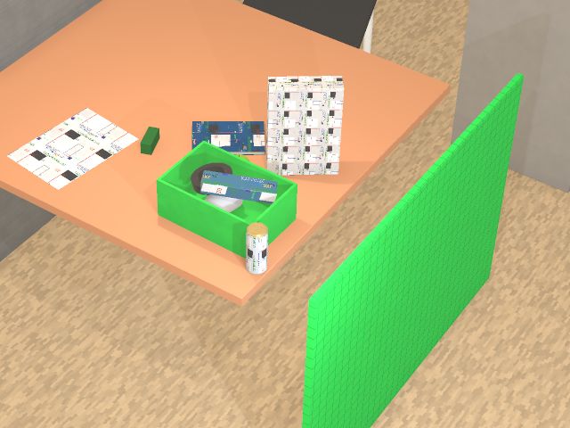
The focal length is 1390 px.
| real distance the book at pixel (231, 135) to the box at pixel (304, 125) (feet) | 1.0 |
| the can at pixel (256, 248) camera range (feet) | 11.1 |
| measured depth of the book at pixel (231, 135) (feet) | 12.6 |
